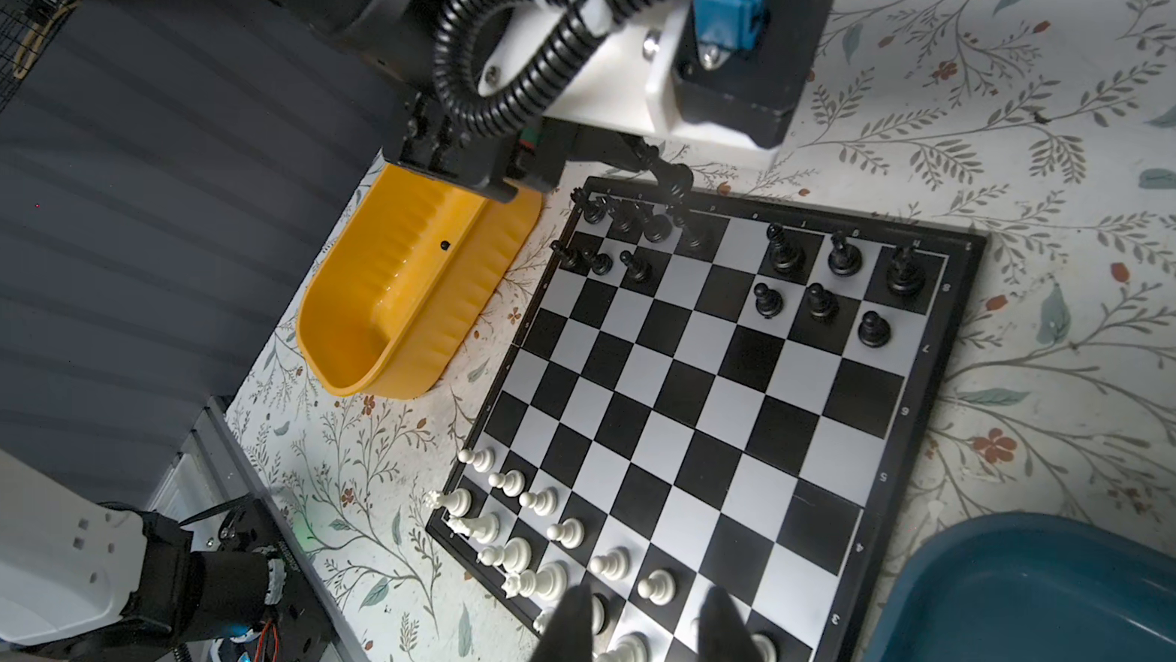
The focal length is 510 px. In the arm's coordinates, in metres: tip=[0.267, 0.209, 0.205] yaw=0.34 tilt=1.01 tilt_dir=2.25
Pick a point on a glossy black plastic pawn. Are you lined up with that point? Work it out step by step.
Glossy black plastic pawn: at (845, 260)
Spot straight below the gripper: (817, 598)
Offset right in the picture ≈ 0.041 m
Offset up in the picture ≈ 0.153 m
Picture right, in the arm's axes = (cos(yaw), sin(yaw)) = (cos(0.34), sin(0.34)) = (0.943, 0.333)
Picture up, in the arm's axes = (-sin(yaw), cos(yaw)) = (-0.333, 0.943)
Move = offset right · picture right + offset up · picture up = 0.041 · (0.943, 0.333) + 0.153 · (-0.333, 0.943) = (-0.012, 0.158) m
Goal = tip + move = (0.267, 0.209) + (-0.012, 0.158) = (0.255, 0.367) m
Distance to move = √((-0.012)² + 0.158²) = 0.158 m
Lined up (within 0.02 m)? 0.158 ≥ 0.02, so no
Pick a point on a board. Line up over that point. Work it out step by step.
Board: at (714, 429)
Spot straight below the gripper: (817, 598)
Offset right in the picture ≈ -0.045 m
Offset up in the picture ≈ 0.082 m
Picture right, in the arm's axes = (cos(yaw), sin(yaw)) = (cos(0.34), sin(0.34)) = (0.943, 0.333)
Picture up, in the arm's axes = (-sin(yaw), cos(yaw)) = (-0.333, 0.943)
Move = offset right · picture right + offset up · picture up = -0.045 · (0.943, 0.333) + 0.082 · (-0.333, 0.943) = (-0.070, 0.062) m
Goal = tip + move = (0.267, 0.209) + (-0.070, 0.062) = (0.197, 0.271) m
Distance to move = √((-0.070)² + 0.062²) = 0.094 m
Lined up before the move (within 0.02 m)? 0.094 ≥ 0.02, so no
